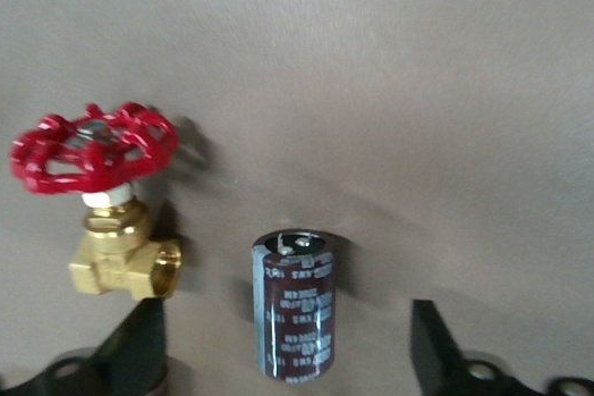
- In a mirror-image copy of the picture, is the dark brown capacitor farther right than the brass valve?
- no
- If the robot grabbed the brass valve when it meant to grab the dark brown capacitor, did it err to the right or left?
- left
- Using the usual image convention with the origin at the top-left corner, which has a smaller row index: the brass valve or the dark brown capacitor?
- the brass valve
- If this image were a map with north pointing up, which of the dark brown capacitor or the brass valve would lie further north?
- the brass valve
